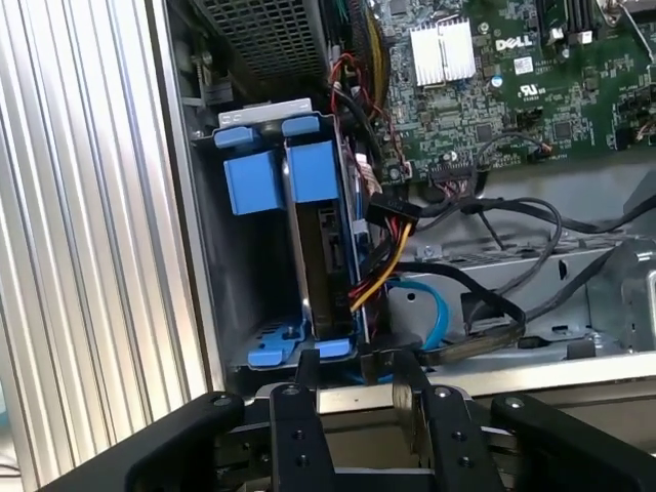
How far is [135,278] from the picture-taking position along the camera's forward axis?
371 mm

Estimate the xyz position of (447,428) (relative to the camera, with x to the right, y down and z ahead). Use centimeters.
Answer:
(2.7, 4.1, 9.2)

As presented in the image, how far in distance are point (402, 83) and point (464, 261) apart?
14.9 centimetres

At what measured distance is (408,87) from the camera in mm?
316

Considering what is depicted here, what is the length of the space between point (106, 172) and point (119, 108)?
2.34 inches

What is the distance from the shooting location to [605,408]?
0.559ft

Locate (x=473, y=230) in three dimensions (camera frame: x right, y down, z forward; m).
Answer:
(0.118, -0.017, 0.331)

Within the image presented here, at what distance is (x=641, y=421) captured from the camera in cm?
16.9

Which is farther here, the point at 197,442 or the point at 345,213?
the point at 345,213

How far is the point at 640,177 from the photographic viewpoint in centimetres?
31.7

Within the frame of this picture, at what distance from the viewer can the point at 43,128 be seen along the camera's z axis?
14.56 inches

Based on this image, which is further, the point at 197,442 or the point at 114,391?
the point at 114,391

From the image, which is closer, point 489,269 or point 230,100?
point 230,100

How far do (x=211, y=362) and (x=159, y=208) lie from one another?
8.72 inches

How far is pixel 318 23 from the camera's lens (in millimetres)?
221

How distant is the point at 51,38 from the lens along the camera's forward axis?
0.36m

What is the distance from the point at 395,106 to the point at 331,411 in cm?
23.7

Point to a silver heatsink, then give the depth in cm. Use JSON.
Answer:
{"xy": [443, 53], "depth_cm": 30.5}
